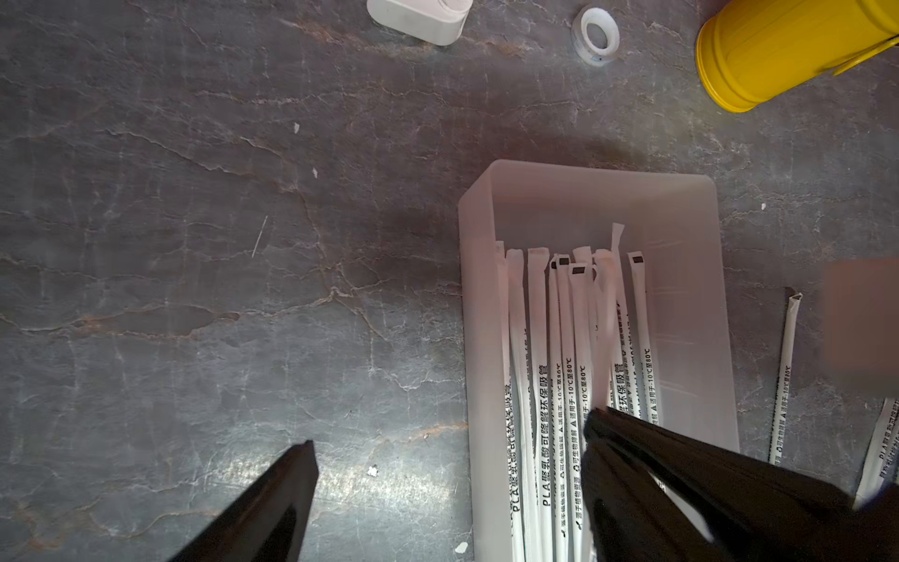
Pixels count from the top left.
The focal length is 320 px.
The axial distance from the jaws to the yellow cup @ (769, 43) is 25.0cm.
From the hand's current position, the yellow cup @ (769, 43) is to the right.
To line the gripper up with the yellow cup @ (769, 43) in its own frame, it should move 26.7cm right and 13.3cm up.
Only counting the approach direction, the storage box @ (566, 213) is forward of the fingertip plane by 18.0cm.
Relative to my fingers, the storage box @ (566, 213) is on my right.
